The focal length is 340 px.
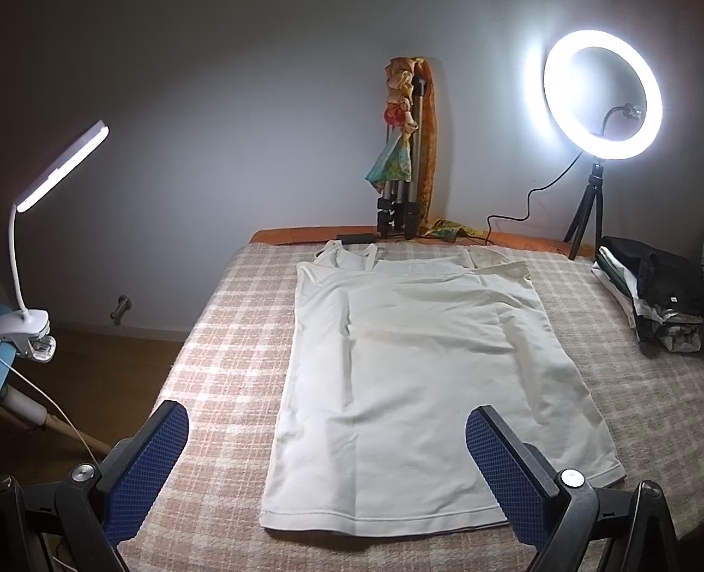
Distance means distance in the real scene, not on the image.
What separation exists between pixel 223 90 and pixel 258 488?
2.143 feet

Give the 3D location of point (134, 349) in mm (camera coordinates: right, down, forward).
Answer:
(-668, 191, 862)

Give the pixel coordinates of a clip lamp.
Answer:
[44, 185]

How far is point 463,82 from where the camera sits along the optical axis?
1.688 ft

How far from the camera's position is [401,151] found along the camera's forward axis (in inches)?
21.14

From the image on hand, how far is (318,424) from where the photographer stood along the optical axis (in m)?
0.293

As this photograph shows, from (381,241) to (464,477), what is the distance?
453 millimetres

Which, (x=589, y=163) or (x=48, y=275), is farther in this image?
(x=48, y=275)

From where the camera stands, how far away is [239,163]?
2.038 ft

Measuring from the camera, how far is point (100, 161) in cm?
60.1

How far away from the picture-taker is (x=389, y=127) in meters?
0.532

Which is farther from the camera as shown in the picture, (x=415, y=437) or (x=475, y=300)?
(x=475, y=300)

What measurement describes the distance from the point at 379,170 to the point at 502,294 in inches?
11.27

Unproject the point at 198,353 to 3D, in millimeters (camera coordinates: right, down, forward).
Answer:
(-194, 84, 388)

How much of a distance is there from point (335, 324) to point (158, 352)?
2.369 feet

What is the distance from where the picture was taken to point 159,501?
222 millimetres

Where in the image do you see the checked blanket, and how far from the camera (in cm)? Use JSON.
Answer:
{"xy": [222, 419], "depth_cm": 30.8}

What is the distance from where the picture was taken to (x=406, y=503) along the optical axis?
23.3 centimetres

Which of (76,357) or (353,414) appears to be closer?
(353,414)
